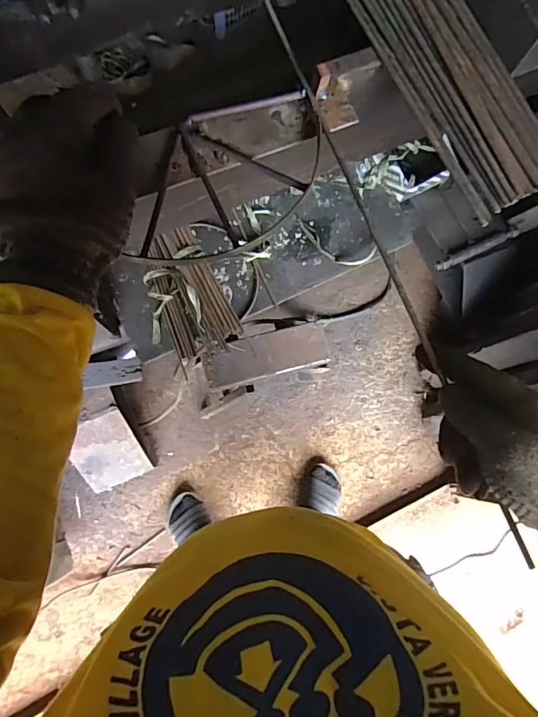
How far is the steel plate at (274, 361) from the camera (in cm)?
106.4
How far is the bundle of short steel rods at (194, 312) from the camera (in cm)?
93.5
